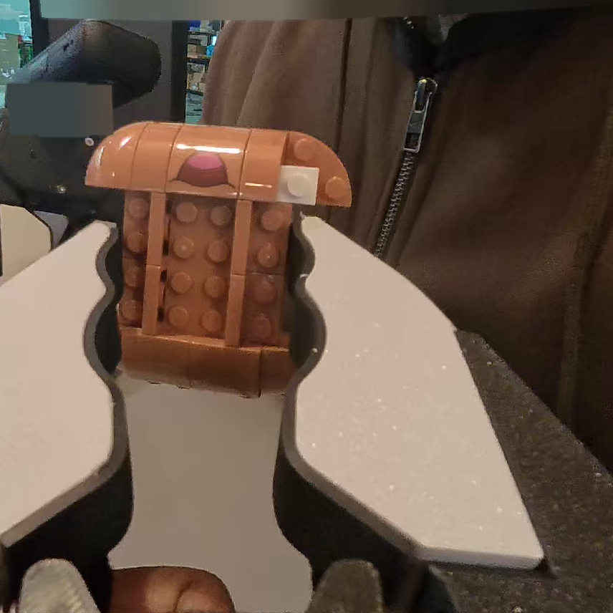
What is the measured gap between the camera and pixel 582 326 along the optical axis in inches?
10.99

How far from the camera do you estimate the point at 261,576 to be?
0.696 ft

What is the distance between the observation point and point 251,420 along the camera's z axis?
293 millimetres

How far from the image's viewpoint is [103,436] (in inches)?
2.87

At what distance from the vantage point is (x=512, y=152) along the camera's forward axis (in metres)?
0.289

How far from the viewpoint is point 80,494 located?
6.6 cm

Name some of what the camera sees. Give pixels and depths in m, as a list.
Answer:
- brown brick assembly (207,252): 0.126 m

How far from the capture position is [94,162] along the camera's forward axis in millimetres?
124
